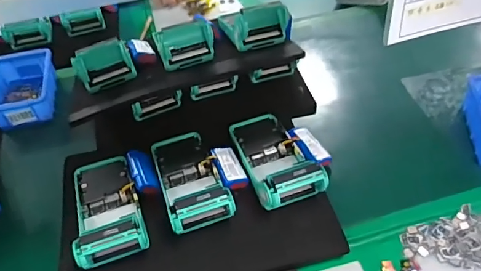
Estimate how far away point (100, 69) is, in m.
0.600
